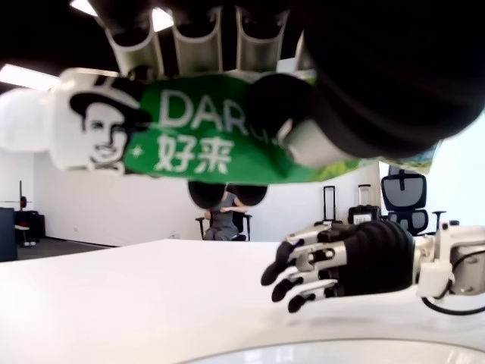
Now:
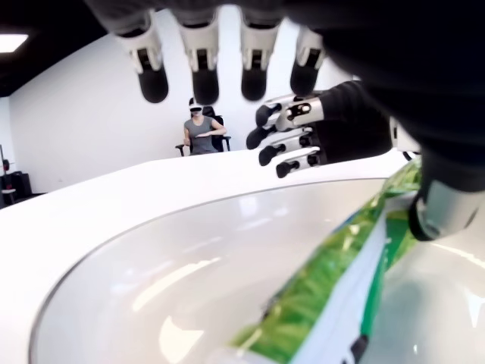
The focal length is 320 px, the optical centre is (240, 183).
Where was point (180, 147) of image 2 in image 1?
[200, 220]
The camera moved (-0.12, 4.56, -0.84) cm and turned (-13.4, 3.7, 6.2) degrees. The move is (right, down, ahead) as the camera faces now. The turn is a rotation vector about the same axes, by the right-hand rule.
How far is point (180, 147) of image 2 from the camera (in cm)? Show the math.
In image 1: (200, 220)
Lens distortion: small
Without the rotation = (200, 220) rotated by (13.4, -3.7, -6.2) degrees = (179, 150)
Parallax in y = 150 - 147 = 3 px, too small to triangulate
Depth ≈ 341.8 cm
